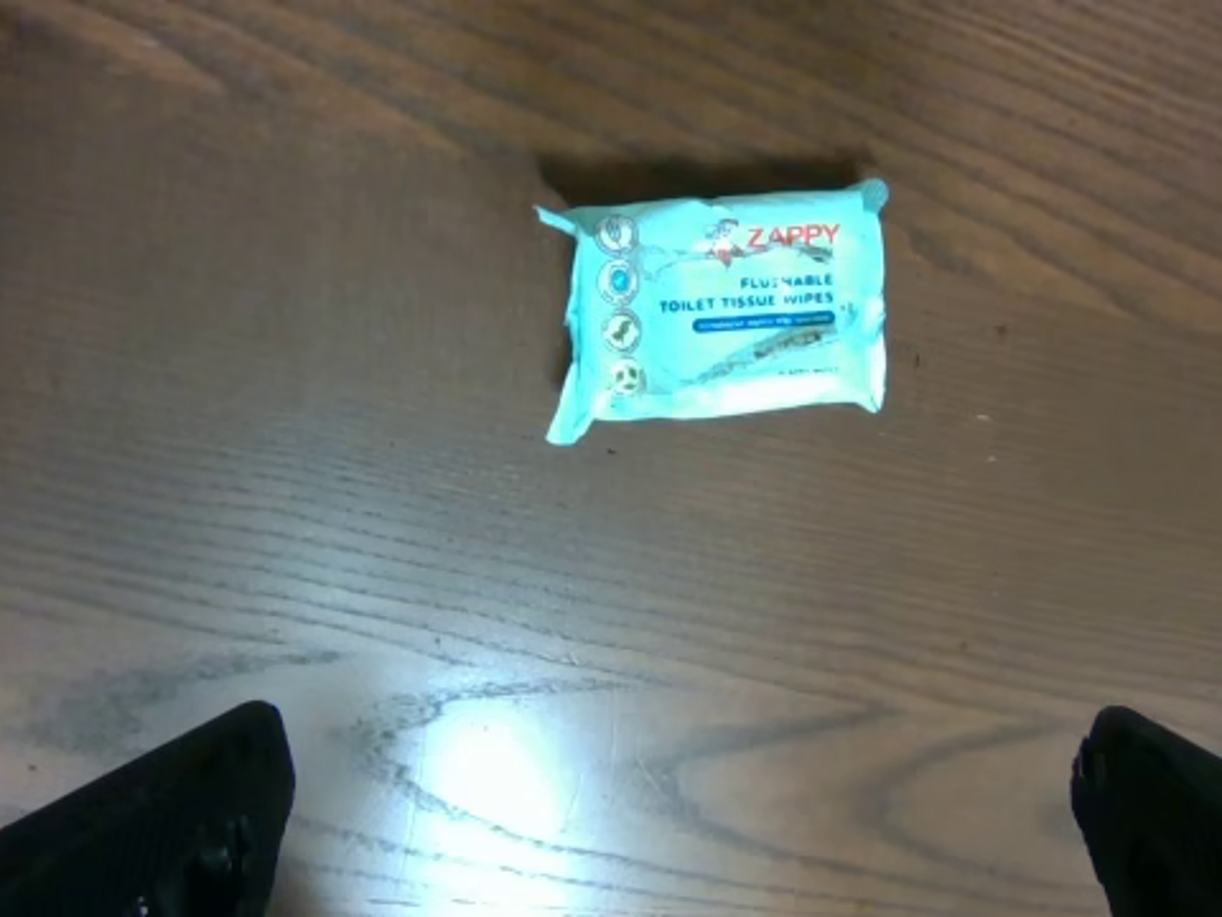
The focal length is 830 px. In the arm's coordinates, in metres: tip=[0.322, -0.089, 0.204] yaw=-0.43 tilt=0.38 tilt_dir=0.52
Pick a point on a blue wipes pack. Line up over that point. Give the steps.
Blue wipes pack: pixel (726, 317)
Going straight down, the gripper lands at: (539, 467)
Gap right in the image: about 0.060 m
Gap up in the image: about 0.054 m
Image right, in the arm's axes = (cos(yaw), sin(yaw)) = (cos(-0.43), sin(-0.43)) = (0.909, -0.417)
Image up, in the arm's axes = (-sin(yaw), cos(yaw)) = (0.417, 0.909)
Move = gap right * image right + gap up * image up = 0.060 * (0.909, -0.417) + 0.054 * (0.417, 0.909) = (0.077, 0.024) m
Goal = tip + move = (0.322, -0.089) + (0.077, 0.024) = (0.399, -0.065) m
Distance to move = sqrt(0.077^2 + 0.024^2) = 0.081 m
Lined up before moving (within 0.02 m)? 0.081 >= 0.02, so no
